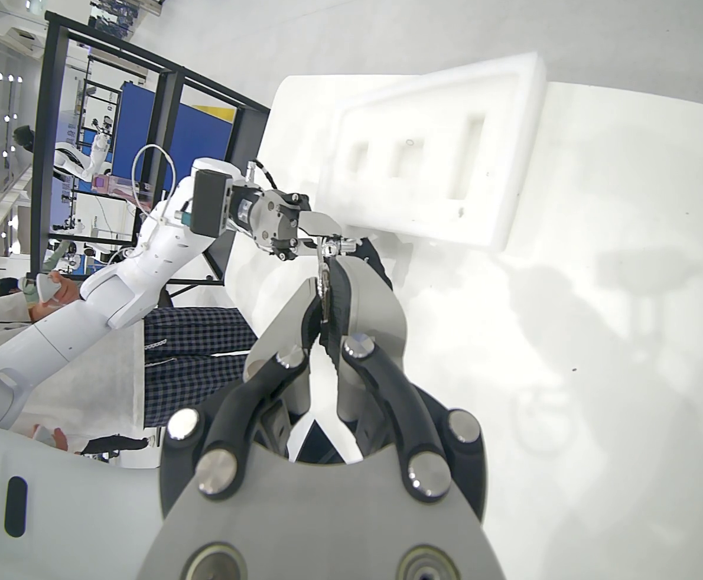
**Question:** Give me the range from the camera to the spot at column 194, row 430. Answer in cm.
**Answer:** 6.6

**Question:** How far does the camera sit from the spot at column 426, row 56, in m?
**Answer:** 1.006

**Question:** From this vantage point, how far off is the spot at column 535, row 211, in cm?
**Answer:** 31.4

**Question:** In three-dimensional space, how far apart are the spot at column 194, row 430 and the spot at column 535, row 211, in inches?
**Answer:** 14.4

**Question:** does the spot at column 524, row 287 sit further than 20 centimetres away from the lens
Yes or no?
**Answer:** Yes.

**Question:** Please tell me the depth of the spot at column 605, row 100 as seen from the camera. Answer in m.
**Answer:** 0.268

